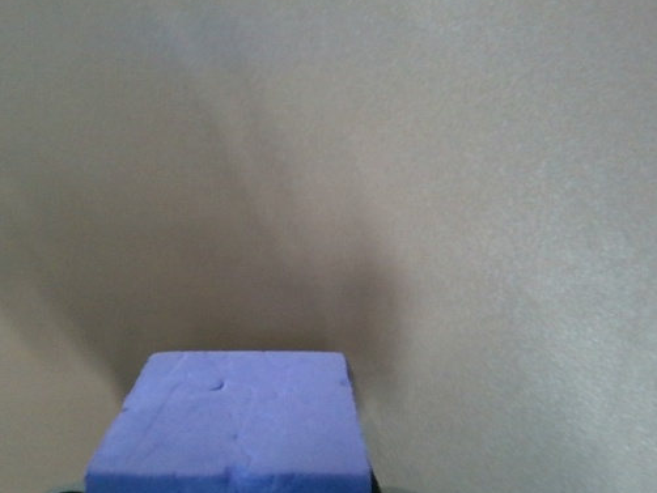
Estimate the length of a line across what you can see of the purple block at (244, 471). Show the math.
Actual size: about 5.8 cm
Edges: (87, 471), (369, 471)
Size in pixels = 369 - 87 = 282 px
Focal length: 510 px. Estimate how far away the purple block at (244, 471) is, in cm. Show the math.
Distance from the camera = focal length * actual size / size in pixels = 510 * 5.8 / 282 = 10.5 cm
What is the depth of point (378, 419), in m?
0.17
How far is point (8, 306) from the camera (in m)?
0.18
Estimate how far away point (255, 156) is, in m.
0.15
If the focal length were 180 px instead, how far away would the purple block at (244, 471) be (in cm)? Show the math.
Distance from the camera = focal length * actual size / size in pixels = 180 * 5.8 / 282 = 3.7 cm
